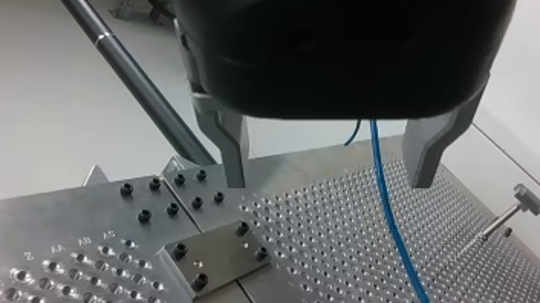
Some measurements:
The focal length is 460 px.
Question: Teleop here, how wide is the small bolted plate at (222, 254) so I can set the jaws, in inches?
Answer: 1.9 inches

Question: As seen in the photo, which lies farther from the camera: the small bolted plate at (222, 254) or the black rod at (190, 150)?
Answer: The black rod

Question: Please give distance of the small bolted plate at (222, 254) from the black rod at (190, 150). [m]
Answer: 0.184 meters

